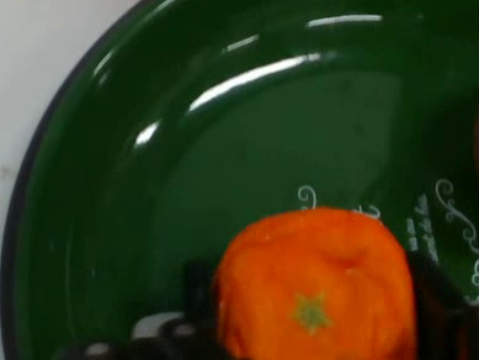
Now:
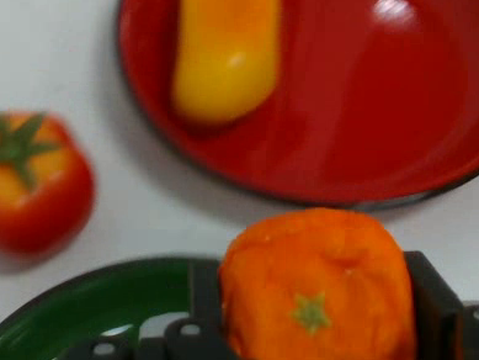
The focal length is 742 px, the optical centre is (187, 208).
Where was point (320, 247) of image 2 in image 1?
moved
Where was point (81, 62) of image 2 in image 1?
out of view
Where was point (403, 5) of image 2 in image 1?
out of view
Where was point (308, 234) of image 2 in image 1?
moved
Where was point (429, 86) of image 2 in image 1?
out of view
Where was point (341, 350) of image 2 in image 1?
moved
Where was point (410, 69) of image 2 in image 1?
out of view
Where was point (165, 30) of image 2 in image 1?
out of view
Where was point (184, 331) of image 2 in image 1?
on the gripper
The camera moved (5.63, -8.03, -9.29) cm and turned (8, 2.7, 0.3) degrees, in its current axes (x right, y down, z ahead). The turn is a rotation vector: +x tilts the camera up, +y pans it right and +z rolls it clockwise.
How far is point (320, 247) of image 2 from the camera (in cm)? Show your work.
Match in image 1: it moved, so can't triangulate
Estimated depth ≈ 17.6 cm
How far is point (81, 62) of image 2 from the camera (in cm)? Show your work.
Match in image 1: out of view, so can't triangulate
Estimated depth ≈ 43.9 cm
